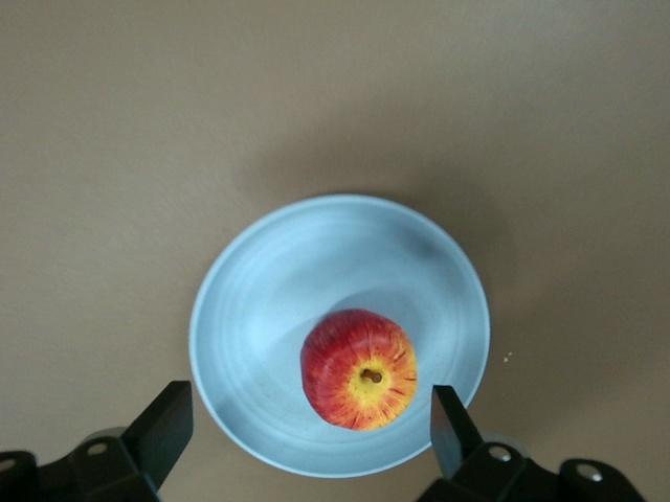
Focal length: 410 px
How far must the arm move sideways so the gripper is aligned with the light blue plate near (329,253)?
right: 0.004 m
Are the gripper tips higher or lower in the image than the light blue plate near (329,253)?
lower
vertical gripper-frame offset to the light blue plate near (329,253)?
up: 0.053 m
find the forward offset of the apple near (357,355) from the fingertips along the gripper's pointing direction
0.068 m
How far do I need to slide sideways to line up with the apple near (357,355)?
right: 0.021 m
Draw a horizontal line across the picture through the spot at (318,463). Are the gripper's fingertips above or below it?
above
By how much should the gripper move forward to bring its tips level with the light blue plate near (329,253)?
0.117 m
